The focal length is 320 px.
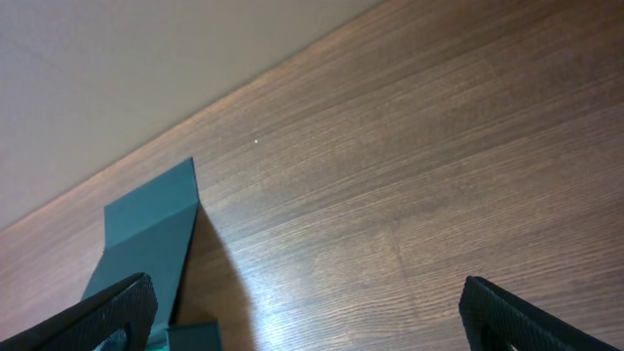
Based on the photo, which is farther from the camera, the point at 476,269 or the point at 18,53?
the point at 18,53

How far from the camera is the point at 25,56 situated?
0.368 m

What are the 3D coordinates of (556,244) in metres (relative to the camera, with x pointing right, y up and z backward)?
(0.221, -0.062, -0.279)

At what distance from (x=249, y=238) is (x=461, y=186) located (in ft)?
0.852

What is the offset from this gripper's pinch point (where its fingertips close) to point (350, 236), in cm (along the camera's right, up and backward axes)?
(4.7, -3.5, -26.2)

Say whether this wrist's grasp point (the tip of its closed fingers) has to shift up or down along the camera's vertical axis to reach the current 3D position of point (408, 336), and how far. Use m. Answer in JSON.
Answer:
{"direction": "down", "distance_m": 0.123}

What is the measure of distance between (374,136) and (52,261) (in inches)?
23.96

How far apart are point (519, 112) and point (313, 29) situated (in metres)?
0.281

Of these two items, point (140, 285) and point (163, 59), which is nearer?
point (140, 285)

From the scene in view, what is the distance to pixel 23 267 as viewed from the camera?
59.4cm

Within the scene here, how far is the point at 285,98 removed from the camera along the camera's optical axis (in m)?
0.454

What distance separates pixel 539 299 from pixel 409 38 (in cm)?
31.8

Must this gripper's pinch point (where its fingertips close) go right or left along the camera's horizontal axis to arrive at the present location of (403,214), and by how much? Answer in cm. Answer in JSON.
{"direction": "right", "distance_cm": 10.2}

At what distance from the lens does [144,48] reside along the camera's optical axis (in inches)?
15.74

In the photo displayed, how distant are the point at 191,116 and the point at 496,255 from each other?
46.9cm

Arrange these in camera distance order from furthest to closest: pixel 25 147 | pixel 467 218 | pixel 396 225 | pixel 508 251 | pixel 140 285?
pixel 25 147 > pixel 396 225 > pixel 467 218 > pixel 508 251 > pixel 140 285

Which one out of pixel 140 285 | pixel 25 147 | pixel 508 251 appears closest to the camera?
pixel 140 285

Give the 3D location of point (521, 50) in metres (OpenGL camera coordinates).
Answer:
(0.231, 0.135, -0.341)

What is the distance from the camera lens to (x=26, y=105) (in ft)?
1.397

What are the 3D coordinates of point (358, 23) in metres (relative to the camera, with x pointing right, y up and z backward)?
(0.069, 0.210, -0.440)

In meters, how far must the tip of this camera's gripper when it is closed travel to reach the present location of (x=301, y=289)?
0.284

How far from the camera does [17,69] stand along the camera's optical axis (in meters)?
0.379

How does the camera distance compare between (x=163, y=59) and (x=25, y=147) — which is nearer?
(x=163, y=59)

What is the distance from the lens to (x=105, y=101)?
45.7 cm

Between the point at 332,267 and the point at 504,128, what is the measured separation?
23.4cm

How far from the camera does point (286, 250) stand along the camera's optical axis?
38.5 cm

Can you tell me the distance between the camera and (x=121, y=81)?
434 mm
